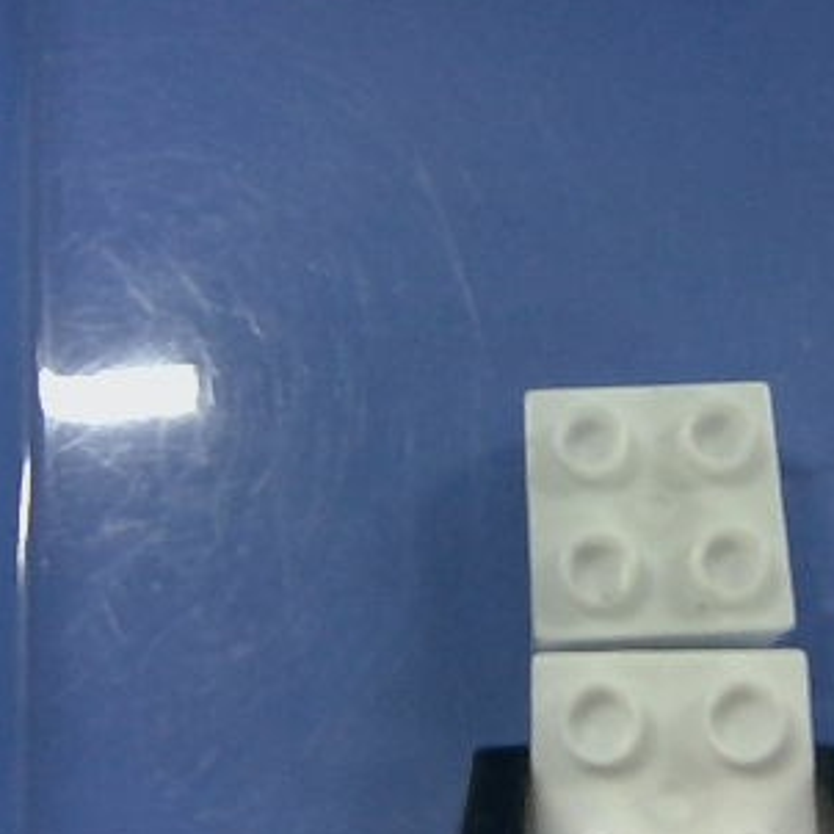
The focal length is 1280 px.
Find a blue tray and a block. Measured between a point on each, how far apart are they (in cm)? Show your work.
Blue tray: at (277, 86), depth ≈ 20.4 cm
Block: at (669, 752), depth ≈ 14.6 cm
Gap across the image ≈ 10.5 cm
Depth gap = 20.4 - 14.6 = 5.8 cm
Total distance = √(gap across the image² + depth gap²) = √(10.5² + 5.8²) = 12.0 cm
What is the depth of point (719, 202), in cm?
19.9
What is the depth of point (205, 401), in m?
0.18
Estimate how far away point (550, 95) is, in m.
0.20
